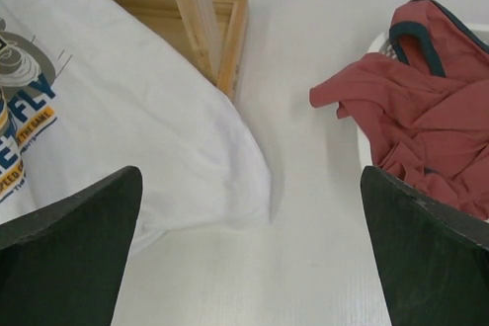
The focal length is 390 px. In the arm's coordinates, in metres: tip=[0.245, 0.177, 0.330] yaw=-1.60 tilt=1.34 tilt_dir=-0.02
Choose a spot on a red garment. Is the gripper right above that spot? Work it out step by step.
Red garment: pixel (460, 131)
Where the gripper would land: (271, 267)
Offset right in the picture ≈ 0.219 m
Offset up in the picture ≈ 0.136 m
Picture right, in the arm's axes = (cos(yaw), sin(yaw)) = (cos(-1.60), sin(-1.60)) = (-0.029, -1.000)
Picture up, in the arm's axes = (-sin(yaw), cos(yaw)) = (1.000, -0.029)
Move = offset right · picture right + offset up · picture up = 0.219 · (-0.029, -1.000) + 0.136 · (1.000, -0.029) = (0.130, -0.223) m
Target = tip + move = (0.245, 0.177) + (0.130, -0.223) = (0.375, -0.046) m
Length of the move = √(0.130² + (-0.223)²) = 0.258 m
Lined up (within 0.02 m)? 0.258 ≥ 0.02, so no
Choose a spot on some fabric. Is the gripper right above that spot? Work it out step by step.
Fabric: pixel (100, 95)
Where the gripper would land: (271, 267)
Offset right in the picture ≈ -0.195 m
Offset up in the picture ≈ 0.182 m
Picture right, in the arm's axes = (cos(yaw), sin(yaw)) = (cos(-1.60), sin(-1.60)) = (-0.029, -1.000)
Picture up, in the arm's axes = (-sin(yaw), cos(yaw)) = (1.000, -0.029)
Move = offset right · picture right + offset up · picture up = -0.195 · (-0.029, -1.000) + 0.182 · (1.000, -0.029) = (0.188, 0.190) m
Target = tip + move = (0.245, 0.177) + (0.188, 0.190) = (0.433, 0.367) m
Length of the move = √(0.188² + 0.190²) = 0.267 m
Lined up (within 0.02 m)? 0.267 ≥ 0.02, so no
